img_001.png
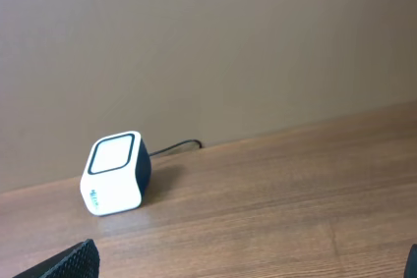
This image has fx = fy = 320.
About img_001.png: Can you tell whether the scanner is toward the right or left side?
left
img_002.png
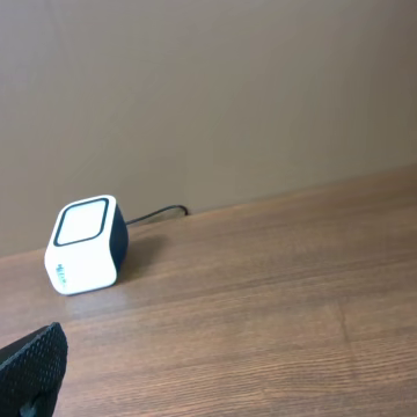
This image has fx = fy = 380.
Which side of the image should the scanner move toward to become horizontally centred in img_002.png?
right
